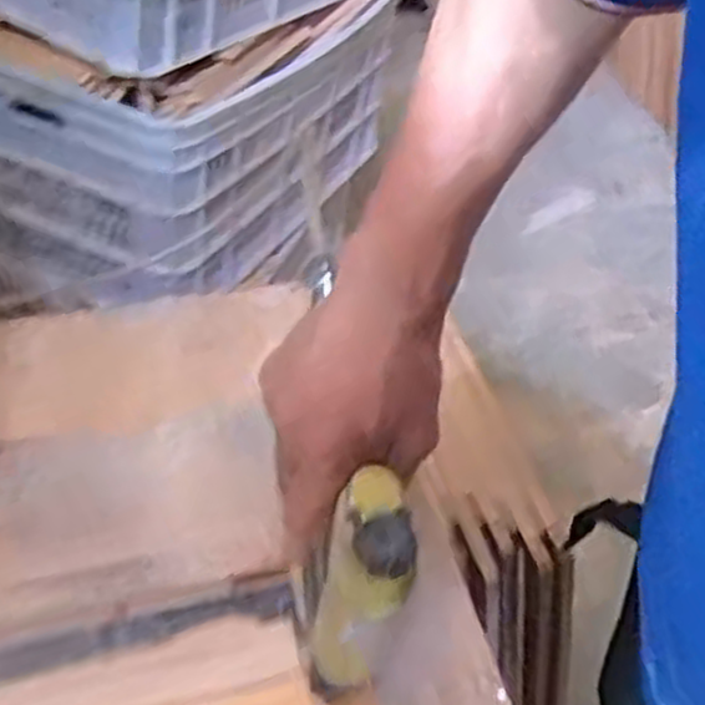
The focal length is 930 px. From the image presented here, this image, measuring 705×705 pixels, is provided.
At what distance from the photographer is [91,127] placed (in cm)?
100.8

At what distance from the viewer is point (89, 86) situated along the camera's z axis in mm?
1006

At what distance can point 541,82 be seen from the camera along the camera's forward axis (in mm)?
435

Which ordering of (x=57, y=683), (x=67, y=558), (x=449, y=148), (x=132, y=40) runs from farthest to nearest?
(x=132, y=40) > (x=67, y=558) > (x=57, y=683) > (x=449, y=148)

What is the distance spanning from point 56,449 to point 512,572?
0.351 meters

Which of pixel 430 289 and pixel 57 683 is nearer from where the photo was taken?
pixel 430 289

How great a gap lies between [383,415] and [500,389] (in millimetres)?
1429

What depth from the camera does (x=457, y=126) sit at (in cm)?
44.1

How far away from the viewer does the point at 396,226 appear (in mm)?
452

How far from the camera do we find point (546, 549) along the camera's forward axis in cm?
74.6

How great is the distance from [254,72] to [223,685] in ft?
2.515

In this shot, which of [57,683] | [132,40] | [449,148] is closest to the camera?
[449,148]

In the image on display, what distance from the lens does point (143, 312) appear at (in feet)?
2.472

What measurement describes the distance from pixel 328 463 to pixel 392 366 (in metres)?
0.054

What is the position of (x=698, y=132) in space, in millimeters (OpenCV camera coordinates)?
(109, -69, 280)

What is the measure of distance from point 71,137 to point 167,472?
542 mm

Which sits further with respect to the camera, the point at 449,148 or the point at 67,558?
the point at 67,558

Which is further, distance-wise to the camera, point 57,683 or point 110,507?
point 110,507

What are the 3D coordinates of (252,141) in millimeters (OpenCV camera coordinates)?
(-120, -258, 1111)

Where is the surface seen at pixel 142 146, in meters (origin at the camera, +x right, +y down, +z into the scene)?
(-0.222, -0.222, 0.983)

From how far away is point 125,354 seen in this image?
29.27 inches

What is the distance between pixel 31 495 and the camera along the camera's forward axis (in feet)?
1.957
